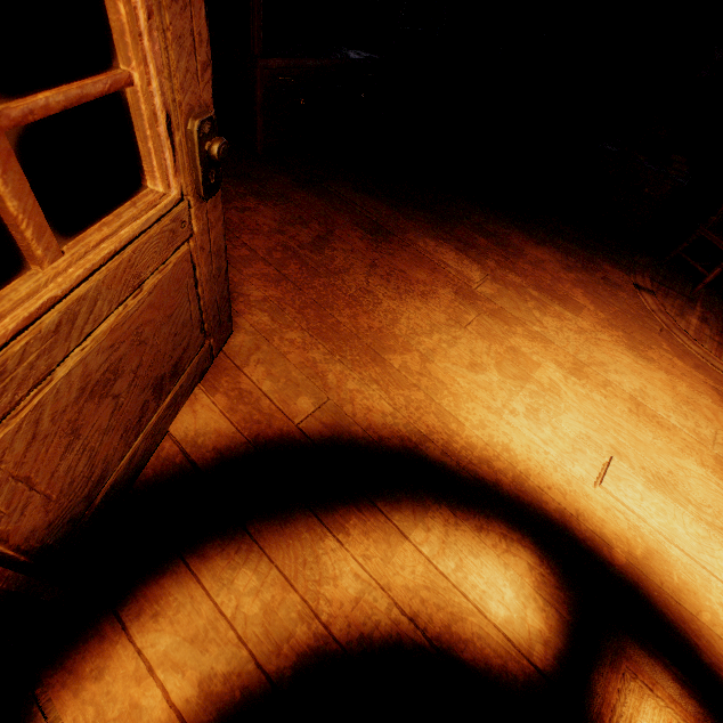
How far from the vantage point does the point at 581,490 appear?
2044 millimetres

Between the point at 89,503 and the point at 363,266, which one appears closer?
the point at 89,503

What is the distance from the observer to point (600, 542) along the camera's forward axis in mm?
1876

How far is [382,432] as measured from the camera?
6.59ft

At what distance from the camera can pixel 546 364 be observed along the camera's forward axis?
2.66m

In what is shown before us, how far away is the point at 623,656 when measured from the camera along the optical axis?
5.06ft

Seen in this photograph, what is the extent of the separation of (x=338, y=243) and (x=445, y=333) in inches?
47.4

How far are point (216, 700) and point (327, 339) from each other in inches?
68.1

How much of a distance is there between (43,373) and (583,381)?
2942 mm

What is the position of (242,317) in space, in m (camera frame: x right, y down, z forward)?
(-0.76, -0.28, 2.32)

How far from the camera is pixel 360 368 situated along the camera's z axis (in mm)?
2260

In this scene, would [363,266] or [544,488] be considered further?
[363,266]

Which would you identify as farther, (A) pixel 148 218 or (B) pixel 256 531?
(B) pixel 256 531

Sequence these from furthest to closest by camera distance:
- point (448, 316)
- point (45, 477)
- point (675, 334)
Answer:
point (675, 334) > point (448, 316) > point (45, 477)

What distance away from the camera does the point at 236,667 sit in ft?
4.23

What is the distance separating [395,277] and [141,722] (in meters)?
2.71

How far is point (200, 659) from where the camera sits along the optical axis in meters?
1.28

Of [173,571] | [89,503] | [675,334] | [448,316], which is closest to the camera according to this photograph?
[89,503]

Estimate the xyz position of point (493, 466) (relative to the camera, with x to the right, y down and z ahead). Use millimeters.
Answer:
(730, 582, 2022)

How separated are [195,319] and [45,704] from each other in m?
1.39

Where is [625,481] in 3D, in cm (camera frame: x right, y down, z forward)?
(153, 69, 211)

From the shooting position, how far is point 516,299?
3.10m

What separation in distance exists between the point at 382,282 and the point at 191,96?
6.04 feet
